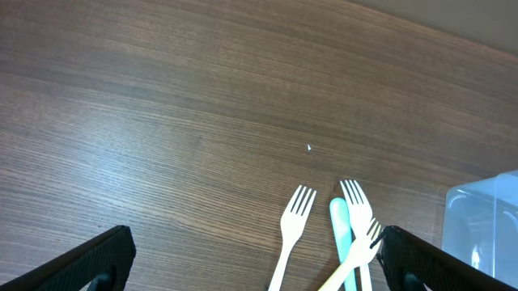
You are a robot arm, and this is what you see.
**Question:** How far forward, along the gripper's axis, is the white fork at pixel column 295, row 214 from the tips of the jaws? Round it. Reply in plain English.
**Answer:** The along-axis distance from the fingertips to the white fork at pixel column 295, row 214 works out to 16 cm.

**Question:** L/R offset to the white fork at pixel column 295, row 214 from the tips? Round it. Reply in plain English.
**Answer:** The lateral shift required before the jaws line up with the white fork at pixel column 295, row 214 is 4 cm to the right.

